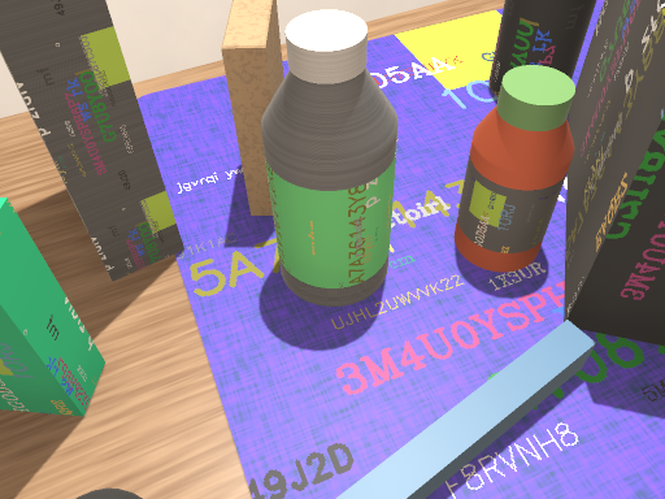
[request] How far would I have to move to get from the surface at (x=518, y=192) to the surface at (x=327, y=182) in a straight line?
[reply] 91 mm
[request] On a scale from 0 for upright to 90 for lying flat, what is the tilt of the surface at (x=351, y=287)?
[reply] 1 degree
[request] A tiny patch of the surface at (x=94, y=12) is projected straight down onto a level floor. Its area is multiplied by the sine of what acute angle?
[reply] 0 degrees
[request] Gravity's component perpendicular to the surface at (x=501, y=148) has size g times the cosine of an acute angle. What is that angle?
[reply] 63 degrees
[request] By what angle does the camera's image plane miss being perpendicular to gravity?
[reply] 41 degrees
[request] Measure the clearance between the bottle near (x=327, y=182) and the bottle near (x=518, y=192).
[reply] 38 mm
